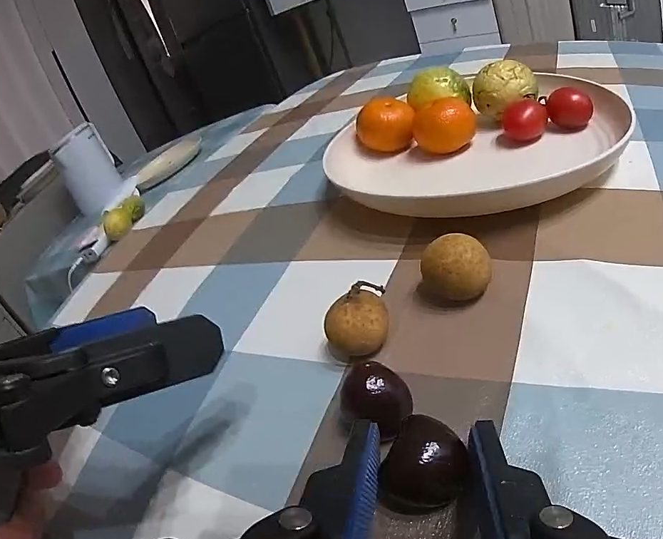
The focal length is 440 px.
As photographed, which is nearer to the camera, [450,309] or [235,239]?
[450,309]

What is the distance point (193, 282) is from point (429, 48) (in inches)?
72.81

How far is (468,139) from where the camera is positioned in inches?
10.68

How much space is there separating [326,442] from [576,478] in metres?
0.087

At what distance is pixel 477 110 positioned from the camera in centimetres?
31.9

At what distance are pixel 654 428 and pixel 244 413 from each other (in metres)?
0.157

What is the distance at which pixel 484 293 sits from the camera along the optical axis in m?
0.177

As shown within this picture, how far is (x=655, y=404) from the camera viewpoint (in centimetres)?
10.8

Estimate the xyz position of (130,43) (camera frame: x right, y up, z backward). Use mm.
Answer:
(-1431, 1543, -2469)

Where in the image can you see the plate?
(471, 186)

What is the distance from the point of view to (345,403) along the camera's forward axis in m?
0.138

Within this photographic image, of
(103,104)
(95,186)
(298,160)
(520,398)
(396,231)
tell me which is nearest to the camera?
(520,398)

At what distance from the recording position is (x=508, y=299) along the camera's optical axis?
0.555ft

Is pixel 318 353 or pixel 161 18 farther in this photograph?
pixel 161 18

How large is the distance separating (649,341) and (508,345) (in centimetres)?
5.4

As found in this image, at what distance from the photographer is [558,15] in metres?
1.373

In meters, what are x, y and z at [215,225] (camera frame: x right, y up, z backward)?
(-0.093, 0.036, -0.342)

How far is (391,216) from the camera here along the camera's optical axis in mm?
250
